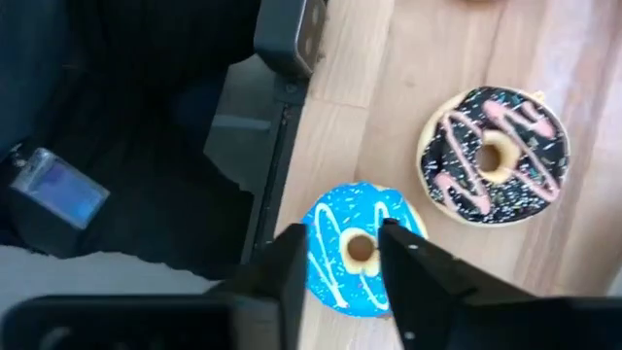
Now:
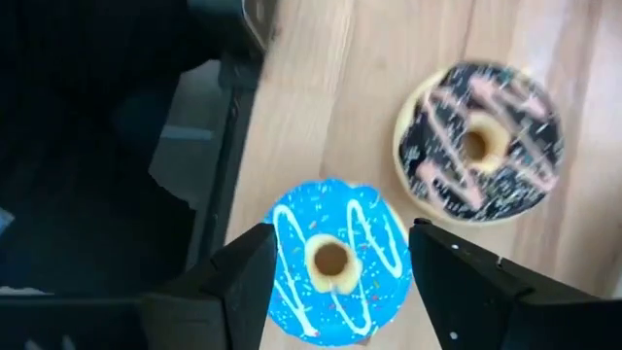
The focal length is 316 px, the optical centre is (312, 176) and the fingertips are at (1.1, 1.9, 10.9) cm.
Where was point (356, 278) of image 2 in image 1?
[380, 264]
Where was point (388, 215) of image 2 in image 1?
[409, 214]
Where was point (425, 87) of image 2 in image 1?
[445, 108]
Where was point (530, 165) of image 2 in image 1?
[536, 178]
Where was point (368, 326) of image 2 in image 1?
[387, 303]
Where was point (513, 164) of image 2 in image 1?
[521, 176]
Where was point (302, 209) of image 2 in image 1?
[338, 207]
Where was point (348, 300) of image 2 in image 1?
[373, 282]
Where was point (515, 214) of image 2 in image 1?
[521, 219]
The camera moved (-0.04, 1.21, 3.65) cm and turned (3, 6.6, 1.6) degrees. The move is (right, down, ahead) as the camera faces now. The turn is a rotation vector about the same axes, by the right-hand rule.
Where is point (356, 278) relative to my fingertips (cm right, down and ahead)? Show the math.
In image 1: (380, 264)
Lens distortion: small, but the shift is too small to rely on once the turn is undone
Estimated depth ≈ 15.3 cm
Right of the camera = (x − centre x) × depth / focal length = (356 − 312) × 15.3 / 316 = 2.1 cm
Down from the camera = (y − centre y) × depth / focal length = (278 − 176) × 15.3 / 316 = 4.9 cm
From the fingertips = (right, down, depth) − fingertips = (2.1, 4.9, 15.3) − (1.1, 1.9, 10.9) = (1.0, 3.0, 4.4) cm
Would the fingertips close on that exact spot? no
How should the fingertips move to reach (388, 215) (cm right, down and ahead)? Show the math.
In image 1: (409, 214)
Lens distortion: small
With the camera's turn undone = (409, 214) rotated by (-3, -6.6, -1.6) degrees = (372, 227)
Parallax in x = 372 − 388 = -16 px
Pixels from centre = 372 − 312 = 60 px
Depth = (focal length × move right − pixels from centre × move ahead) / parallax = (316 × (-0.04) − 60 × 3.65) / (-16) = (-12.64 − 219) / (-16) = -231.64 / (-16) = 14.5 cm
Right of the camera = (x − centre x) × depth / focal length = (388 − 312) × 14.5 / 316 = 3.5 cm
Down from the camera = (y − centre y) × depth / focal length = (215 − 176) × 14.5 / 316 = 1.8 cm
From the fingertips = (right, down, depth) − fingertips = (3.5, 1.8, 14.5) − (1.1, 1.9, 10.9) = (2.4, -0.1, 3.6) cm
Would the fingertips close on that exact spot? no
